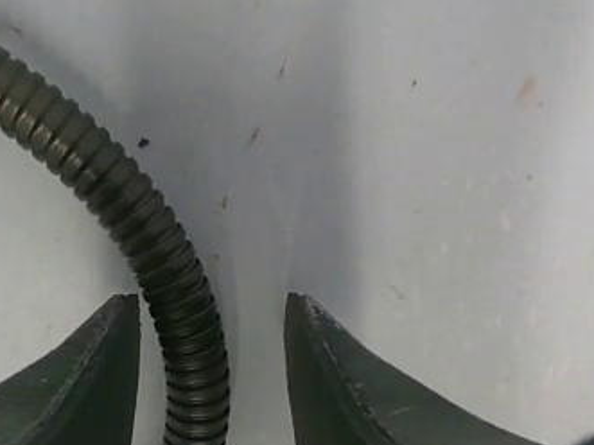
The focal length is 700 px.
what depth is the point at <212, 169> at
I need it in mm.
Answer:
About 150mm from the camera.
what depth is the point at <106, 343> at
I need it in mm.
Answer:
About 110mm from the camera.
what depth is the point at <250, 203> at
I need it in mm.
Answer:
About 151mm from the camera.
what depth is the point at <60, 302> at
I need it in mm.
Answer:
About 156mm from the camera.
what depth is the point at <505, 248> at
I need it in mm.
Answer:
About 151mm from the camera.
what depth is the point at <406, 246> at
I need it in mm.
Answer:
About 151mm from the camera.
